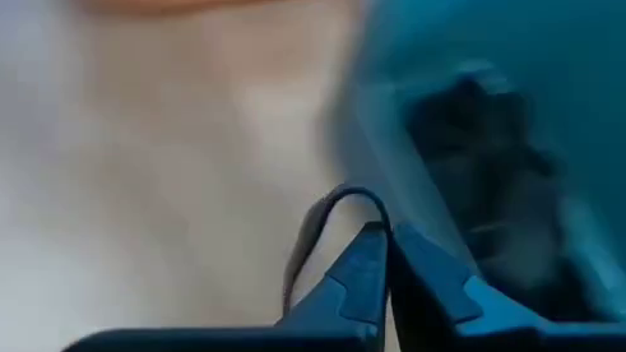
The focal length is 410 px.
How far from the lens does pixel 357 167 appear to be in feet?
0.67

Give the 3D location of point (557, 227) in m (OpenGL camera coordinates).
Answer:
(0.115, -0.024, -0.184)

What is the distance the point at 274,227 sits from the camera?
0.20 metres

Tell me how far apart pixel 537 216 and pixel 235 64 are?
17.2 cm

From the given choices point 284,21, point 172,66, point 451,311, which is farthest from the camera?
point 284,21

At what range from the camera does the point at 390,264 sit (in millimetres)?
85

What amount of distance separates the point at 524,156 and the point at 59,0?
0.24 m

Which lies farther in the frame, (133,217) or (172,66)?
(172,66)

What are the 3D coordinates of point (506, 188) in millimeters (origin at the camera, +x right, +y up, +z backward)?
(91, -6, -188)

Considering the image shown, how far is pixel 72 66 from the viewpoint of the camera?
0.20 metres

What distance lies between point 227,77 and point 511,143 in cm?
15.2

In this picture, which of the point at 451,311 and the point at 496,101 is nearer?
the point at 451,311

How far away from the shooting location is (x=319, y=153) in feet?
0.74

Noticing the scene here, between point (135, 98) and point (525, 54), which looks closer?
point (135, 98)

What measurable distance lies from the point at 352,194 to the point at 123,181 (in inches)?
4.29

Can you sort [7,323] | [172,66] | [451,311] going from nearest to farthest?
[451,311]
[7,323]
[172,66]

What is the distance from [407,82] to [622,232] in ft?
0.56

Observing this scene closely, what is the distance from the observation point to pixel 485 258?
0.570 ft

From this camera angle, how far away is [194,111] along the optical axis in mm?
212

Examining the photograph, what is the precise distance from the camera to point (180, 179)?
19.8 centimetres

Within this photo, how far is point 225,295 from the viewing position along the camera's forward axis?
0.19 meters

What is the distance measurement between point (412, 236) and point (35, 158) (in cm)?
16.7

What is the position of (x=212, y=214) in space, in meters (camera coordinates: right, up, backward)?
(-0.046, -0.018, -0.196)
